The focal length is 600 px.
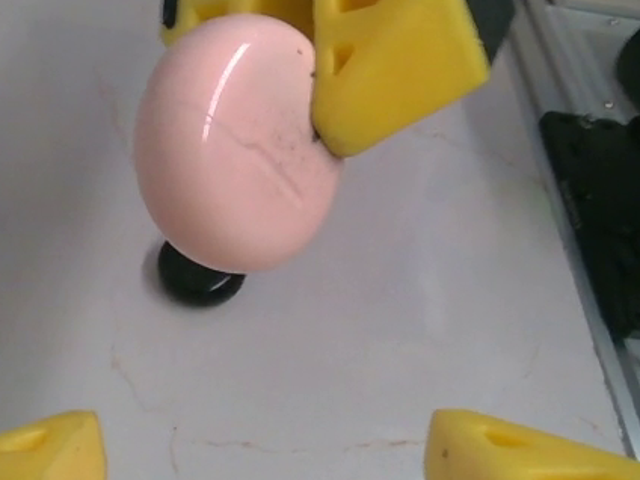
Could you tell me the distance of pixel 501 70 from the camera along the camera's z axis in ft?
1.740

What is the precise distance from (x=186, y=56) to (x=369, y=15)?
36 millimetres

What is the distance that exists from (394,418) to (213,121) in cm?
24.2

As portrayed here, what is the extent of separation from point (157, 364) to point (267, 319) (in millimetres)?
64

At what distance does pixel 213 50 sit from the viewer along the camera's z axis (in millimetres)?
98

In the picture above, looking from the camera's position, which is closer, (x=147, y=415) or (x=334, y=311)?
(x=147, y=415)

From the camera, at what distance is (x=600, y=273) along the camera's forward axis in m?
0.390

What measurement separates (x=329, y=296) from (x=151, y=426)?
0.399 ft

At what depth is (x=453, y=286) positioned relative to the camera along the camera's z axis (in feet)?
1.204

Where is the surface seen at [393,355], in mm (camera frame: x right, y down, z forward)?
(39, 62, 328)

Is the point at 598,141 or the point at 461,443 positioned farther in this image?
the point at 598,141

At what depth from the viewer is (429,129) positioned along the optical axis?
0.458 meters

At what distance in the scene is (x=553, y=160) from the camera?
45.8cm

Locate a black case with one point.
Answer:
(198, 275)

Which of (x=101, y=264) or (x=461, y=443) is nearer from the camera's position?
(x=461, y=443)

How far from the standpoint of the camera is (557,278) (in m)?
0.388

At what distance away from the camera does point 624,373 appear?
354mm

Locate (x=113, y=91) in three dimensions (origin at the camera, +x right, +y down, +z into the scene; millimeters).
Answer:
(-150, -108, 417)
